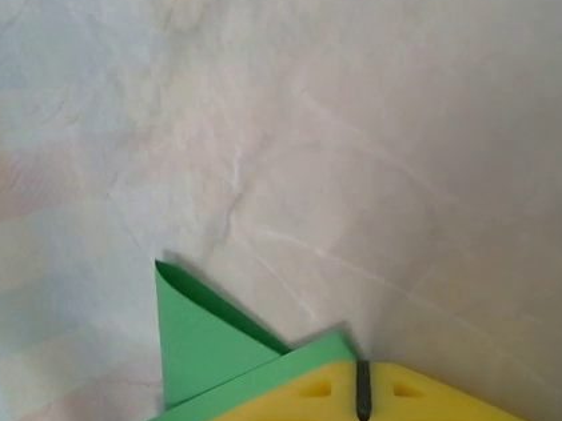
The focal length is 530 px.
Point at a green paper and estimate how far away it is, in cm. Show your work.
Position in the image: (212, 343)
Edges: (174, 265), (229, 380)
Apparent span = √((229 - 174)² + (380 - 265)²) = 127 px
Real span ≈ 3.2 cm
Distance from the camera = focal length × real span / apparent span = 530 × 3.2 / 127 = 13.4 cm
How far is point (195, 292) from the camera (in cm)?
12.7
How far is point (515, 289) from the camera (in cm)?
7.2
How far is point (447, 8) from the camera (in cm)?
6.8
